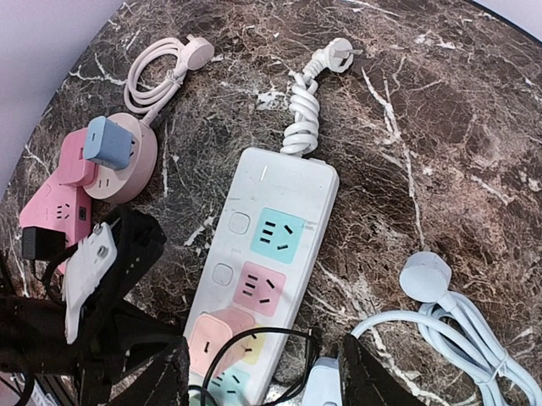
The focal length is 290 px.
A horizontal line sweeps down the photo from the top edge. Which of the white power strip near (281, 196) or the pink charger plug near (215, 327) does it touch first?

The white power strip

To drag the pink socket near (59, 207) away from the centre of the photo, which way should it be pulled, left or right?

Left

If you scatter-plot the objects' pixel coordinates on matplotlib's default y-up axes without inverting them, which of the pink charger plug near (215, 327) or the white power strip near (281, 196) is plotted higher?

The pink charger plug

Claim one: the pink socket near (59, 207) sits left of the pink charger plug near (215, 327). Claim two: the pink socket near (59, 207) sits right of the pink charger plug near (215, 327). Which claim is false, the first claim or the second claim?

The second claim

